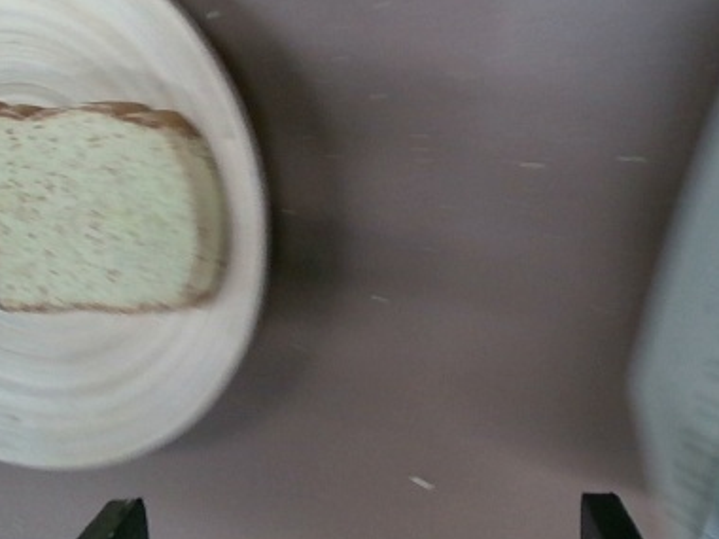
Prompt: Distance of the spot at pixel column 434, row 55 from the lens? (in centimetres) A rough figure will do.
Response: 35 cm or so.

Prompt: What is the direct line distance between the spot at pixel column 434, row 55 and the spot at pixel column 29, row 135? (in centimetres) A rough figure will do.
Response: It's about 21 cm.

Prompt: Estimate the camera's range to the spot at pixel column 413, row 273. (in centimetres) A rough figure will do.
Response: About 39 cm.

Prompt: Estimate how far the spot at pixel column 345, row 42 lies from the spot at pixel column 286, row 210 in the physical scene. (in centimetres) A rough figure will do.
Response: They're about 9 cm apart.

Prompt: What's the camera's distance to the spot at pixel column 29, row 135? (in centimetres) A rough figure will do.
Response: 39 cm or so.

Prompt: From the camera, how far is the spot at pixel column 345, row 42? (in centimetres) A rough figure will do.
Response: It's roughly 36 cm from the lens.

Prompt: Where along the depth axis is the spot at pixel column 286, row 210, counting from the camera? (in centimetres) A rough figure will do.
Response: Maybe 40 cm.

Prompt: Give me the depth of the spot at pixel column 426, row 337. (in centimetres) A rough figure will do.
Response: About 40 cm.

